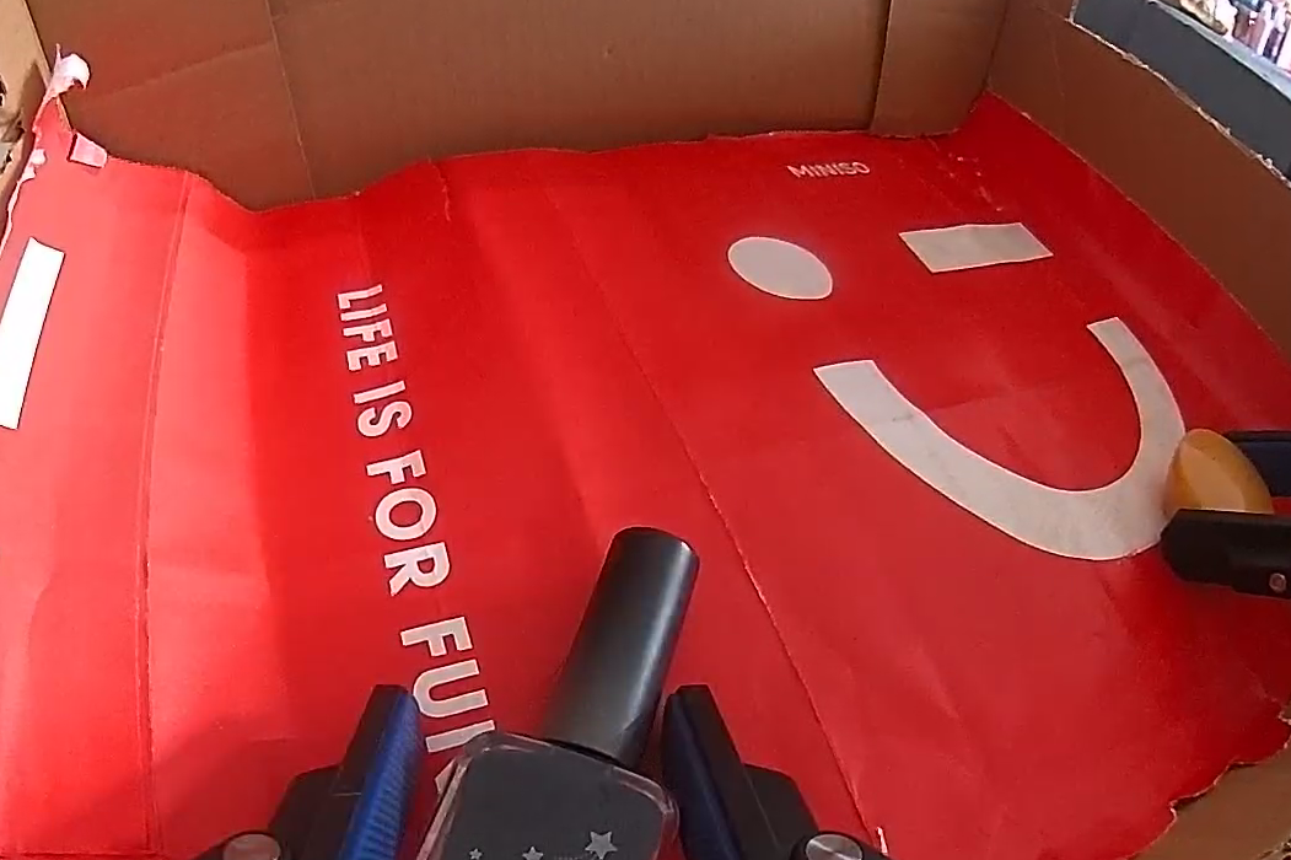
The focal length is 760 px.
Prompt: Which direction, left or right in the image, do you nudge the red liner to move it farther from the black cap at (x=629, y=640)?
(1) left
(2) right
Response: (1)

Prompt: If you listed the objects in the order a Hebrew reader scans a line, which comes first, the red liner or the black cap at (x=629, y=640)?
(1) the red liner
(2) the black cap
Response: (2)

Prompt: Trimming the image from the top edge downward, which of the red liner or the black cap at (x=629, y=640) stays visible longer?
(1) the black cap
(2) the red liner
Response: (1)

